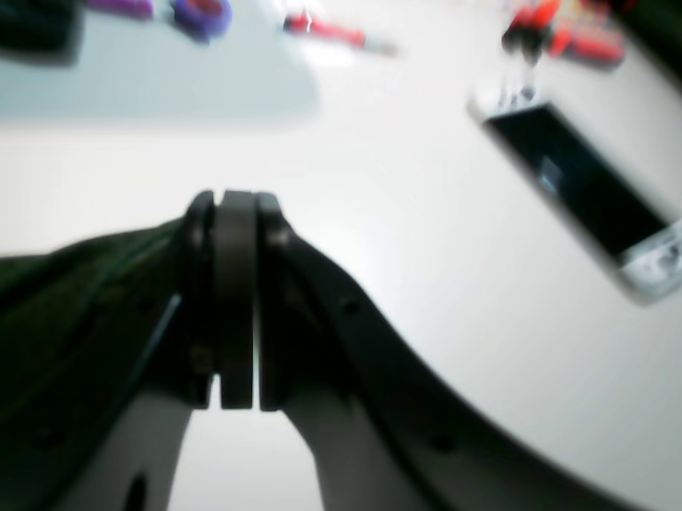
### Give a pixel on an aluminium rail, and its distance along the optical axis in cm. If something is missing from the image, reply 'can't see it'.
can't see it

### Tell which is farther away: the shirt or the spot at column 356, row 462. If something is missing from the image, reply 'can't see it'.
can't see it

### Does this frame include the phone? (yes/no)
Yes

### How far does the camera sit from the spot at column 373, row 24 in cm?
57

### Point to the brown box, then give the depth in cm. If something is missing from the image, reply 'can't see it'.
can't see it

